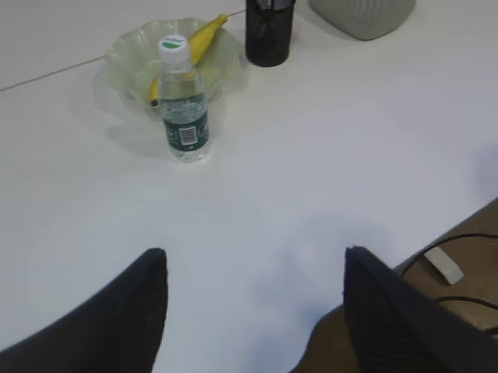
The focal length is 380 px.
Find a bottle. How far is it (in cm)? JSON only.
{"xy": [182, 99], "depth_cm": 45.9}
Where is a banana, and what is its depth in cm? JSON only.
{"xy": [199, 42], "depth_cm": 63.3}
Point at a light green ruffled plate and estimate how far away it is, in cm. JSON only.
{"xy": [132, 58], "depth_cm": 63.9}
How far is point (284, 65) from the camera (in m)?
0.678
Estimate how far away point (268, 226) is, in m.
0.483
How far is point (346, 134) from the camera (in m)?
0.580
